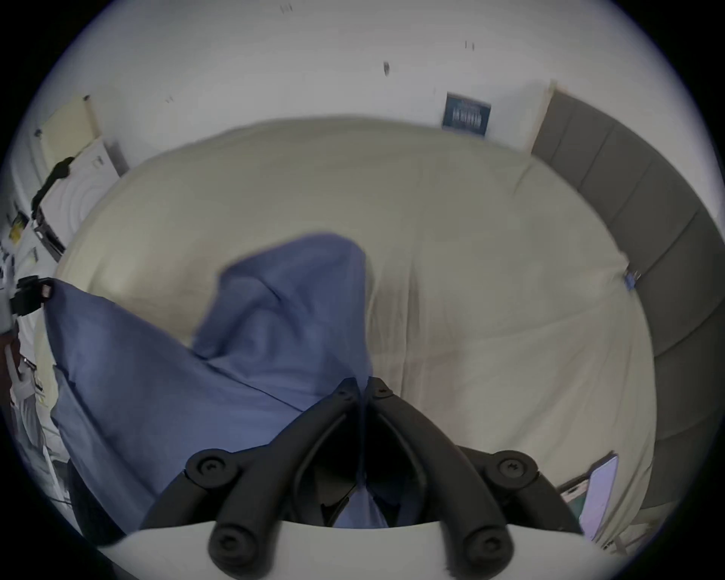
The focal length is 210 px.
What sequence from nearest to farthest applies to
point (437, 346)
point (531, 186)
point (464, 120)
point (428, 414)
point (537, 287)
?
point (428, 414) < point (437, 346) < point (537, 287) < point (531, 186) < point (464, 120)

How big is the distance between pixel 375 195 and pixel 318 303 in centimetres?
18.5

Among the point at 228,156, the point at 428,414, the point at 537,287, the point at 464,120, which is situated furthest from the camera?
the point at 464,120

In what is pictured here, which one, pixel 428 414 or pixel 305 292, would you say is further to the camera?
pixel 305 292

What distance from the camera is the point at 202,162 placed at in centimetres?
39.8

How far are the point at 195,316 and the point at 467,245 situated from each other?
32.3 centimetres

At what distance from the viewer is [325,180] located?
0.304 m

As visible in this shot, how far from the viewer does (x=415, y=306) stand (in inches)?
7.76

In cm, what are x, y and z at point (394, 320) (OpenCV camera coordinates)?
(2.8, 2.7, 19.0)

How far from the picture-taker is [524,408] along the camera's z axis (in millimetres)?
144

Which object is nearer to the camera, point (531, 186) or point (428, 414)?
point (428, 414)

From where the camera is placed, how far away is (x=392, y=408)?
0.078 meters

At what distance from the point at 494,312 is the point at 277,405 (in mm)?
219

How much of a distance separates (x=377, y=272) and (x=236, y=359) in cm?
15.7

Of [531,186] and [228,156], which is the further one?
[228,156]

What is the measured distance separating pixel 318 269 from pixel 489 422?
209mm

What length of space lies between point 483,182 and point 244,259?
407mm

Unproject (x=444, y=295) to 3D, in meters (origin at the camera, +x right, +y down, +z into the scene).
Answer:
(0.081, 0.005, 0.203)

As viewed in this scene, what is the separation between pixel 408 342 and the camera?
0.180 m

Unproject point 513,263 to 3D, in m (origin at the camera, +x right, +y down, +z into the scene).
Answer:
(0.187, -0.033, 0.223)

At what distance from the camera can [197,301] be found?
194 millimetres

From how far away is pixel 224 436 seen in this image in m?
0.129

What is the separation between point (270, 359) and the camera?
6.36 inches
